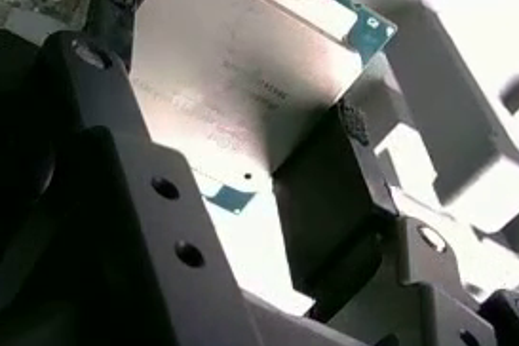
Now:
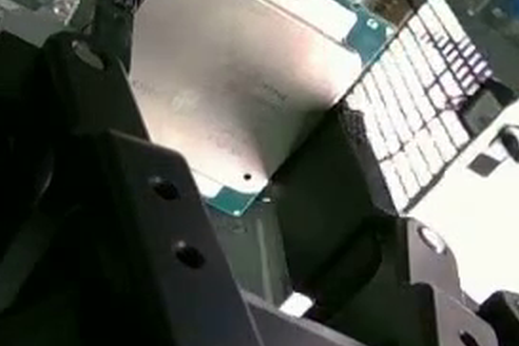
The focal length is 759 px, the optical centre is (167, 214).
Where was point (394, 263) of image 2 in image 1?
on the gripper
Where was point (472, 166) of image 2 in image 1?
hidden
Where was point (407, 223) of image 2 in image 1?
on the gripper
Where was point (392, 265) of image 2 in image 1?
on the gripper
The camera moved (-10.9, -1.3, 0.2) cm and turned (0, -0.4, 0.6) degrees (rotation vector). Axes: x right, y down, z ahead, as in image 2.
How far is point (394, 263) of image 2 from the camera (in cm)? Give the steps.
Match in image 1: it moves with the camera, so can't triangulate
Depth by eye ≈ 11.9 cm
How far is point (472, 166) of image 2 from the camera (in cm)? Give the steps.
Match in image 1: hidden, so can't triangulate
Depth by eye ≈ 22.8 cm
